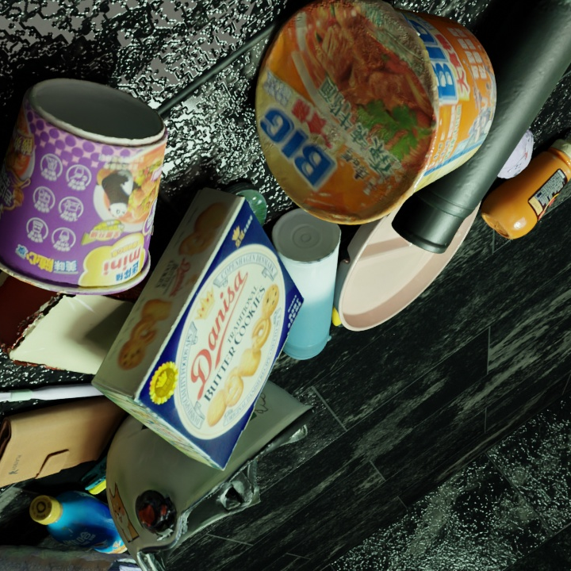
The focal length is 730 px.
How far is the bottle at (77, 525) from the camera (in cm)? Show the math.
Opposite edges: (29, 512), (117, 530)
Real size across the view ≈ 11.2 cm
Size in pixels = √((117 - 29)² + (530 - 512)²) = 90 px
Distance from the camera = focal length × real size / size in pixels = 730 × 11.2 / 90 = 90.8 cm
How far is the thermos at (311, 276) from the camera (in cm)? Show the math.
Opposite edges: (308, 213), (293, 358)
Real size across the view ≈ 15.3 cm
Size in pixels = √((308 - 293)² + (358 - 213)²) = 146 px
Distance from the camera = focal length × real size / size in pixels = 730 × 15.3 / 146 = 76.5 cm
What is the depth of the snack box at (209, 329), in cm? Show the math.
Opposite edges: (247, 201), (129, 414)
Real size across the view ≈ 20.6 cm
Size in pixels = √((247 - 129)² + (414 - 201)²) = 244 px
Distance from the camera = focal length × real size / size in pixels = 730 × 20.6 / 244 = 61.6 cm
